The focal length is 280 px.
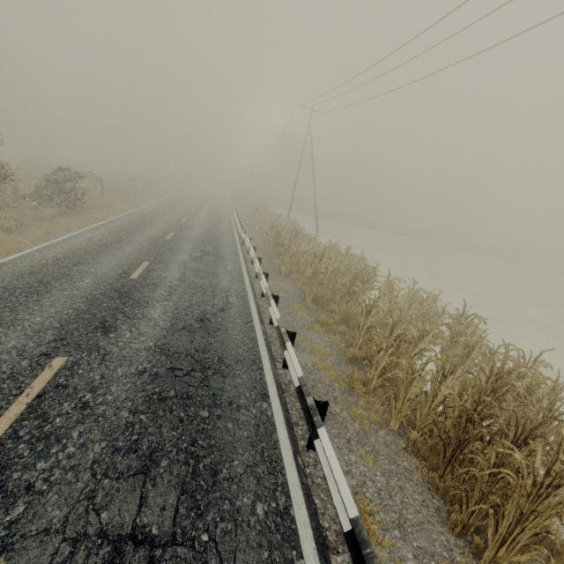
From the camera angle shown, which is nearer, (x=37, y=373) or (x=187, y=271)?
(x=37, y=373)

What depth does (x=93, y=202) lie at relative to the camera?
19.0 m

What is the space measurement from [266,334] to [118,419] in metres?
3.99

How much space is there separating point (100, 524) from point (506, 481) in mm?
5072

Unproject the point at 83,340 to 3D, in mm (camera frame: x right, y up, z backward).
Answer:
(-3760, -1109, -5336)

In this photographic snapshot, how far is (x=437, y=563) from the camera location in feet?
10.8

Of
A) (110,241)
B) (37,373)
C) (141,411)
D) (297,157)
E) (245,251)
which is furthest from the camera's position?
(297,157)

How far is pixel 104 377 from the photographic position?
458cm

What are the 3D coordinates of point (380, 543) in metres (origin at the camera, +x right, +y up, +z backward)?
(1.16, -3.09, -3.33)

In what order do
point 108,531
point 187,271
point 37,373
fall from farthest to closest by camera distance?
1. point 187,271
2. point 37,373
3. point 108,531

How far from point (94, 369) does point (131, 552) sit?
2882 millimetres

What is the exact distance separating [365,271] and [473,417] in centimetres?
955

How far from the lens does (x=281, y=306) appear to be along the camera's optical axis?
31.3ft

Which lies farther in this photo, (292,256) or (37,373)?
(292,256)

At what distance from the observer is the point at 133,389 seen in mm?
4484

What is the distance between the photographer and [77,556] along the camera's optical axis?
2.53 m

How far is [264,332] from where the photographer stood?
7398 mm

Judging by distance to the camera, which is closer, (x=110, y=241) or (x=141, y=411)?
(x=141, y=411)

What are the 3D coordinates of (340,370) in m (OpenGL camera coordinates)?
(1.38, -2.08, -6.62)
